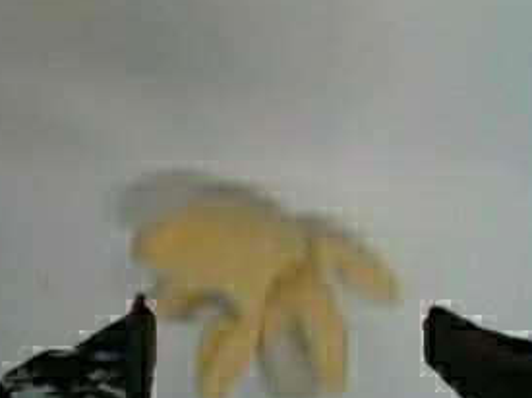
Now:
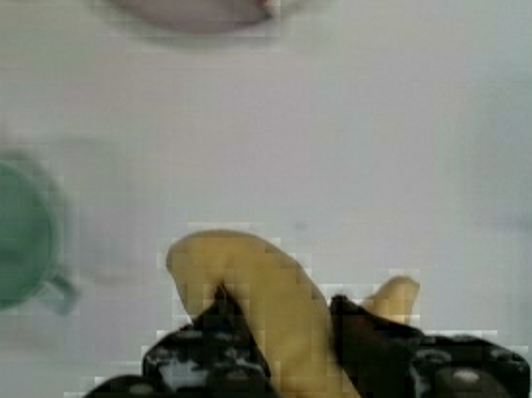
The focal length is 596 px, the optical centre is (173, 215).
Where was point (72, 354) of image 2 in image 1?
out of view
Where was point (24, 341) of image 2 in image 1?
out of view
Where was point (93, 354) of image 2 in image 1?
out of view
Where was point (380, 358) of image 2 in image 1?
on the gripper
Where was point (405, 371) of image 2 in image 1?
on the gripper
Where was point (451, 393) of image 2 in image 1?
on the gripper
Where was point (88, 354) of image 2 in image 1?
out of view
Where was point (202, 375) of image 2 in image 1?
on the gripper
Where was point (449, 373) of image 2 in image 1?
on the gripper
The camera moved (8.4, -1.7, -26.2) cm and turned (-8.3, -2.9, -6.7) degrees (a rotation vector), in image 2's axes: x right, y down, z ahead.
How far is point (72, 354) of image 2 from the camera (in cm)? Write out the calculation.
Match in image 1: out of view, so can't triangulate
Depth ≈ 50.3 cm
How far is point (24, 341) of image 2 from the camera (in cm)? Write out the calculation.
Match in image 1: out of view, so can't triangulate
Depth ≈ 50.7 cm
